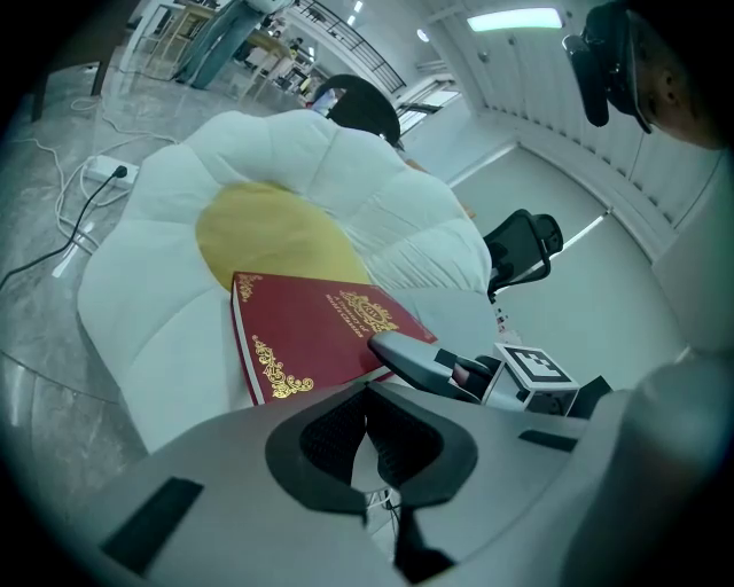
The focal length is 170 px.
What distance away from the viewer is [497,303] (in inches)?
64.44

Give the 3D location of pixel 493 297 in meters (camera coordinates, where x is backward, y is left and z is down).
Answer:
(-1.620, -1.377, 0.030)

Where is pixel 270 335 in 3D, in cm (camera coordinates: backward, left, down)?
(-12.7, 7.6, 3.3)

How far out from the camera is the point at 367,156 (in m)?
0.44

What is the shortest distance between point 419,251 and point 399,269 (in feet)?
0.22

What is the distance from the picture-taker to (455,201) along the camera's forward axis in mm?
464

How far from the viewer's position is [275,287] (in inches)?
7.12

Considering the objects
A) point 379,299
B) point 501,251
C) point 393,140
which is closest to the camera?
point 379,299

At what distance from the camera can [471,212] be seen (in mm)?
1895

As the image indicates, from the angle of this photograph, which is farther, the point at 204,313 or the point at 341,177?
the point at 341,177

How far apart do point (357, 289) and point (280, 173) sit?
13.35 inches

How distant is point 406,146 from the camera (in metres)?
3.10

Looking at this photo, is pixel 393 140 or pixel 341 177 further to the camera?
pixel 393 140

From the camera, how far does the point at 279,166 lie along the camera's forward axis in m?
0.33

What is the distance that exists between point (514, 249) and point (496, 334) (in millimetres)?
941

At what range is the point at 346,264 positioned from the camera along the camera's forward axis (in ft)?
1.25

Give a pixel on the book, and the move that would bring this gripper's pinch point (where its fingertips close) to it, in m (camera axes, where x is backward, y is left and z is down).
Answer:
[309, 326], offset (-0.049, 0.061, -0.023)

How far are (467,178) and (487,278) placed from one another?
9.061ft
